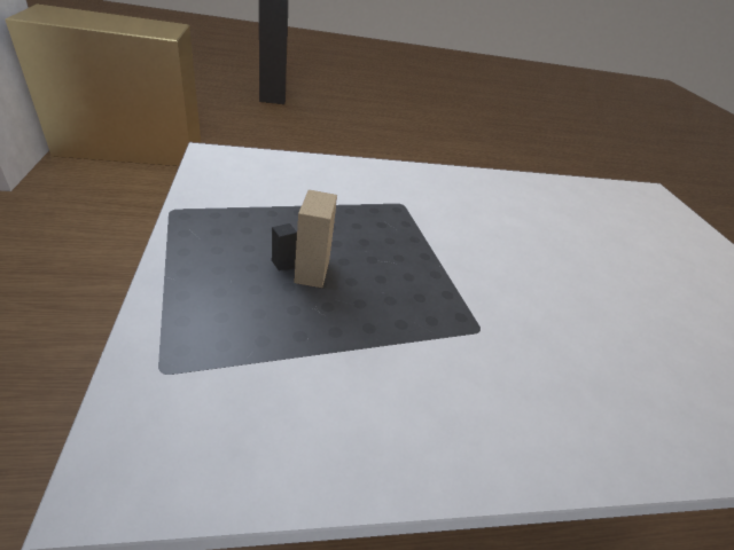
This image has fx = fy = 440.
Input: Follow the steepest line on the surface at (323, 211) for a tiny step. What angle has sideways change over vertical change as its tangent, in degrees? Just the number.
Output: 89
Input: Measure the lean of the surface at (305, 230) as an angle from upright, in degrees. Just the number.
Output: 0
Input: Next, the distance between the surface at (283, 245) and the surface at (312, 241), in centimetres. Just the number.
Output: 6
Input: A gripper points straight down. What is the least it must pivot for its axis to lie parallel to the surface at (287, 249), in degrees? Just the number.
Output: 0
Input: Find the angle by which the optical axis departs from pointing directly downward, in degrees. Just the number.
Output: 50
